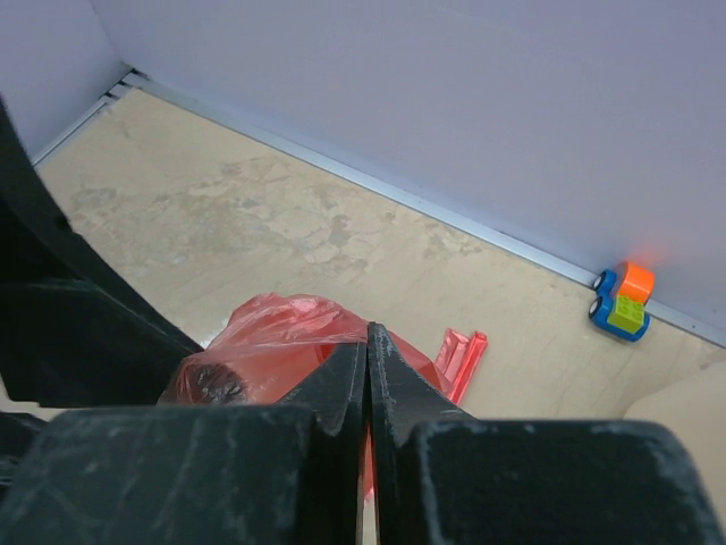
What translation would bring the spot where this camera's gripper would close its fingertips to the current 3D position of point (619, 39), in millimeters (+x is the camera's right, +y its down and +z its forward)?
(204, -214, 210)

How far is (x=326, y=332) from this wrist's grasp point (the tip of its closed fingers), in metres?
0.01

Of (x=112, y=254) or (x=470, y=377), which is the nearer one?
(x=470, y=377)

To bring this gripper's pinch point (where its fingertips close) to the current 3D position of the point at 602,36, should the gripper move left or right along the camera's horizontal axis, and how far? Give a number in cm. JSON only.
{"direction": "right", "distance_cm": 19.2}

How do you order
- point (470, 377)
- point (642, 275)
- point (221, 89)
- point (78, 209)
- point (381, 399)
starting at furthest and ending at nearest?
point (221, 89) > point (78, 209) > point (642, 275) > point (470, 377) > point (381, 399)

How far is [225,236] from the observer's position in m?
0.56

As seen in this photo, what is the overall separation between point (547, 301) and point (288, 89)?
423 mm

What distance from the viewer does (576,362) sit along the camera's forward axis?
509mm

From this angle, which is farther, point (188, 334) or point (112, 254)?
point (112, 254)

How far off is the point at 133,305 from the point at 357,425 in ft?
0.33

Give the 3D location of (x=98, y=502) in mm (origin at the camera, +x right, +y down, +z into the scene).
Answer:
(-18, 15, 30)

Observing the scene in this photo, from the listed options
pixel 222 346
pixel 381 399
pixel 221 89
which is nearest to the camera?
pixel 381 399

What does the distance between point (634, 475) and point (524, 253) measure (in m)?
0.58

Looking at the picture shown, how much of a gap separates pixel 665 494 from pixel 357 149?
1.991 ft

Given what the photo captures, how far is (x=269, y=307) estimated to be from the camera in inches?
6.02

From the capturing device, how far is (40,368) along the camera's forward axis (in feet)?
0.47

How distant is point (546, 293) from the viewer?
1.799ft

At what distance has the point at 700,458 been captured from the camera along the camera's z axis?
13.94 inches

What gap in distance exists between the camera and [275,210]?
22.88 inches

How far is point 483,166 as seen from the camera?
0.53 metres

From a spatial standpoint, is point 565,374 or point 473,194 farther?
point 473,194

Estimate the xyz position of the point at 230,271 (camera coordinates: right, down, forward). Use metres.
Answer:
(-0.170, -0.009, 0.537)

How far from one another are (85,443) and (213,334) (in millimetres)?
497

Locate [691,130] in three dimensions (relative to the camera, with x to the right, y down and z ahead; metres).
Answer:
(0.281, -0.132, 0.388)

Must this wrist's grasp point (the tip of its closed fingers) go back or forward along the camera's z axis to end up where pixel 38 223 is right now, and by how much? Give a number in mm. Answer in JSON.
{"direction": "back", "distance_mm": 27}

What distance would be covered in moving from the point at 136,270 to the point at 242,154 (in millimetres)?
211

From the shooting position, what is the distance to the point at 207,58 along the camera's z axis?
1.969 ft
